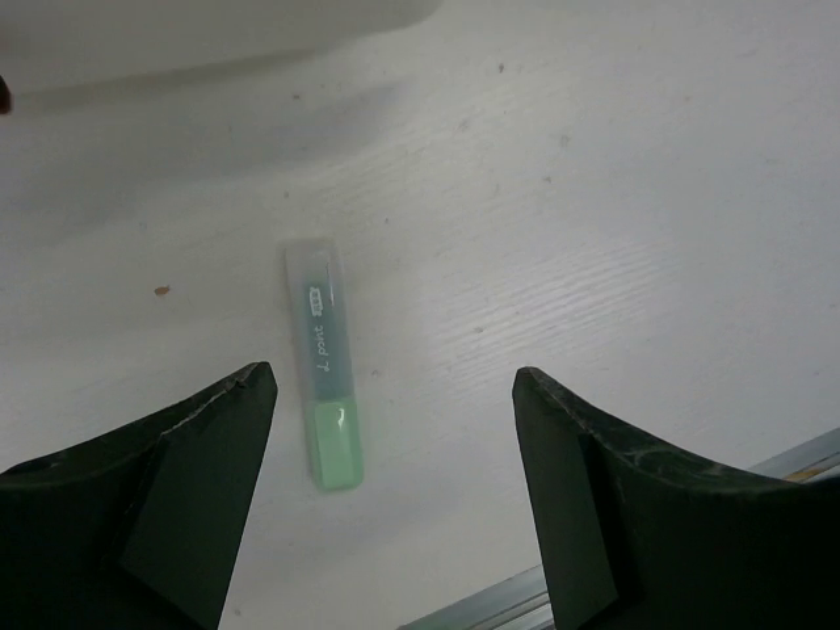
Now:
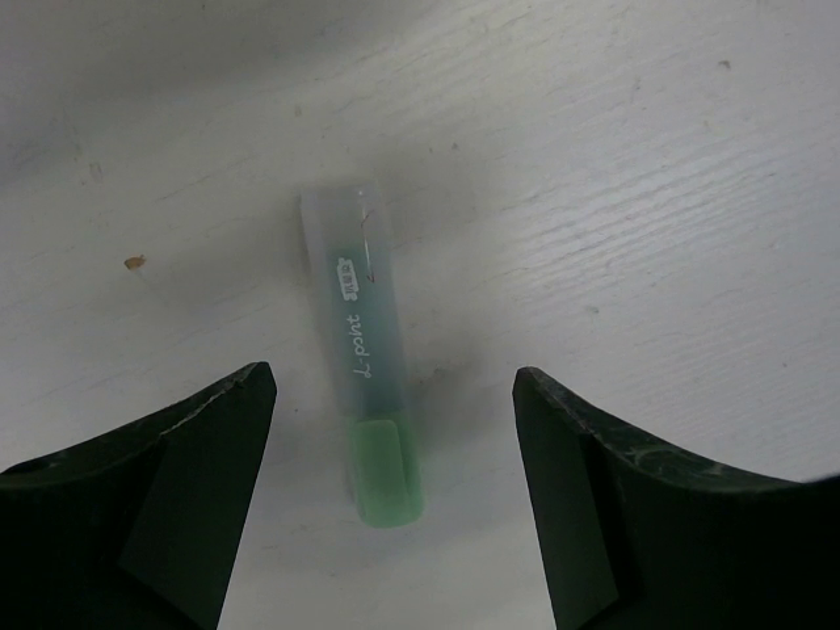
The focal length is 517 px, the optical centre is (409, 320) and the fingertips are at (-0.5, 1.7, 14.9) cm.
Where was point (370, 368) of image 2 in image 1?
[329, 364]
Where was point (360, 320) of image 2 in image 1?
[323, 330]
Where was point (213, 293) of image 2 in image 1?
[217, 313]
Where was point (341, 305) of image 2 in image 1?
[310, 319]
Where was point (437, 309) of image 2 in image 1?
[375, 327]
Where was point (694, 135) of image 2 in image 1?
[533, 219]
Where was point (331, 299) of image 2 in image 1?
[303, 316]
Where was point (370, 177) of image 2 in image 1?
[332, 238]
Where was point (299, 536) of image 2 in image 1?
[266, 508]
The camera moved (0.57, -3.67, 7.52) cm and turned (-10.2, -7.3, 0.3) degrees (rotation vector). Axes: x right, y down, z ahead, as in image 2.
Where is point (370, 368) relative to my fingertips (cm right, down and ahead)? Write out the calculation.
In image 1: (329, 364)
Lens distortion: small
With the camera's turn undone = (329, 364) rotated by (10.2, 7.3, -0.3) degrees = (396, 272)
Disparity in y = 272 − 368 = -96 px
Pixels from centre = 272 − 320 = -48 px
Depth = (focal length × move down − pixels from centre × move ahead) / disparity = (517 × (-3.67) − (-48) × 7.52) / (-96) = (-1897.39 − (-360.96)) / (-96) = -1536.43 / (-96) = 16.0 cm
Right of the camera = (x − centre x) × depth / focal length = (370 − 409) × 16.0 / 517 = -1.2 cm
Down from the camera = (y − centre y) × depth / focal length = (368 − 320) × 16.0 / 517 = 1.5 cm
From the fingertips = (right, down, depth) − fingertips = (-1.2, 1.5, 16.0) − (-0.5, 1.7, 14.9) = (-0.7, -0.2, 1.1) cm
Between the fingers? maybe
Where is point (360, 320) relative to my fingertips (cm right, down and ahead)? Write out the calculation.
In image 1: (323, 330)
Lens distortion: small
With the camera's turn undone = (323, 330) rotated by (10.2, 7.3, -0.3) degrees = (389, 238)
Disparity in y = 238 − 320 = -82 px
Pixels from centre = 238 − 320 = -82 px
Depth = (focal length × move down − pixels from centre × move ahead) / disparity = (517 × (-3.67) − (-82) × 7.52) / (-82) = (-1897.39 − (-616.64)) / (-82) = -1280.75 / (-82) = 15.6 cm
Right of the camera = (x − centre x) × depth / focal length = (360 − 409) × 15.6 / 517 = -1.5 cm
Down from the camera = (y − centre y) × depth / focal length = (320 − 320) × 15.6 / 517 = 0.0 cm
From the fingertips = (right, down, depth) − fingertips = (-1.5, 0.0, 15.6) − (-0.5, 1.7, 14.9) = (-1.0, -1.7, 0.7) cm
Between the fingers? no
